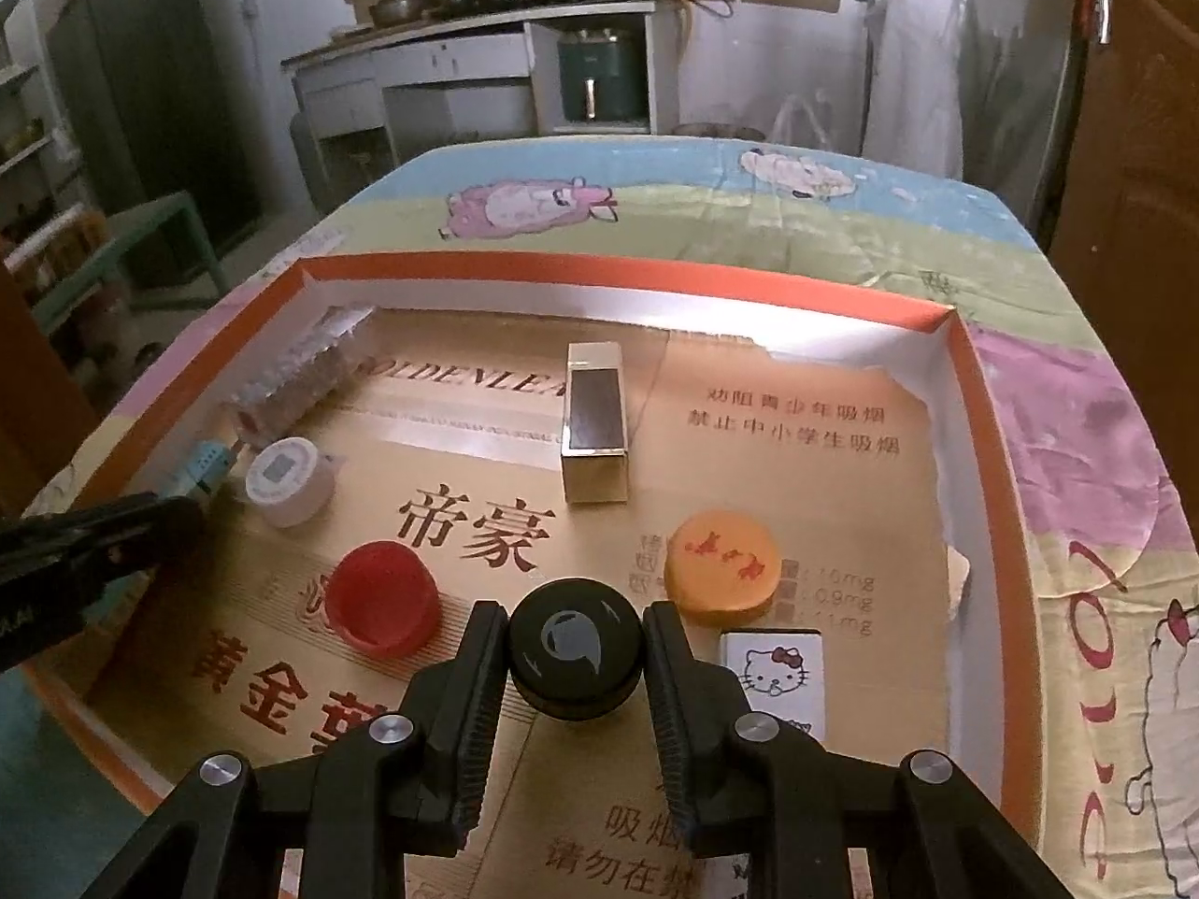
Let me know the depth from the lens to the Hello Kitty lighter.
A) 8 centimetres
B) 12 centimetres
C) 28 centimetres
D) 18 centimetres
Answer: B
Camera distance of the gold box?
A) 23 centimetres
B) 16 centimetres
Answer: B
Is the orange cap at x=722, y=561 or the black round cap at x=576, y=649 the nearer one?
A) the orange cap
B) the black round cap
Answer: B
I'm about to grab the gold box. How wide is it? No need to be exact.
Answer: 2 centimetres
